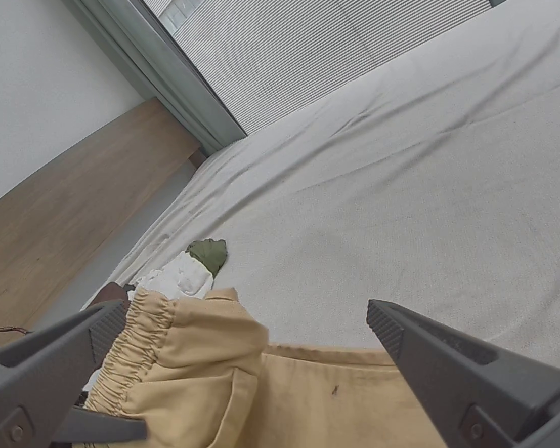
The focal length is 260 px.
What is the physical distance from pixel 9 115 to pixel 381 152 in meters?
1.315

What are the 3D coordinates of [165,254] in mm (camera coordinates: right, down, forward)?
(-315, 94, 695)

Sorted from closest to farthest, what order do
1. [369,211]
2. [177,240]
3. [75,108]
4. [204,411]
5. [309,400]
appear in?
[204,411] < [309,400] < [369,211] < [177,240] < [75,108]

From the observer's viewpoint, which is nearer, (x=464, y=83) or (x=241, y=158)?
(x=464, y=83)

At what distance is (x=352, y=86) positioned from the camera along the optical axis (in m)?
0.847

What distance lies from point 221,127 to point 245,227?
90.9cm

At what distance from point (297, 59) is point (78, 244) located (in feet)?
3.916

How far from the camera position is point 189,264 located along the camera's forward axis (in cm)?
49.0

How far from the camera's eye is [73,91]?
0.896 m

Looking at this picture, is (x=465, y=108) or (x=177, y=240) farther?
(x=177, y=240)

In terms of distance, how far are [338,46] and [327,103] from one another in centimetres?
33.2

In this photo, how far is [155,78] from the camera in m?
1.102

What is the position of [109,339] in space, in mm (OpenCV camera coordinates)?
(-59, 44, 80)

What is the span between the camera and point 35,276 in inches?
26.40

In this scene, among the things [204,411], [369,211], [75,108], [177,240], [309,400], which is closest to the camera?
[204,411]

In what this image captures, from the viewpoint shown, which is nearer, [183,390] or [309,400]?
[183,390]

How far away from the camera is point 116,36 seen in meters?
0.948

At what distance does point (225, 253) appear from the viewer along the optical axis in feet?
1.657

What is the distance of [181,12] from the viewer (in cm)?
97.4

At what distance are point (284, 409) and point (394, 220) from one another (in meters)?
0.246

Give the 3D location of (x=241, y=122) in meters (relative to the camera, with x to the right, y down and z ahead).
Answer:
(-0.201, -0.537, 1.322)

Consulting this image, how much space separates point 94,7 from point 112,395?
1.615 meters

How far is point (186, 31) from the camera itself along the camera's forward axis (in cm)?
103.8
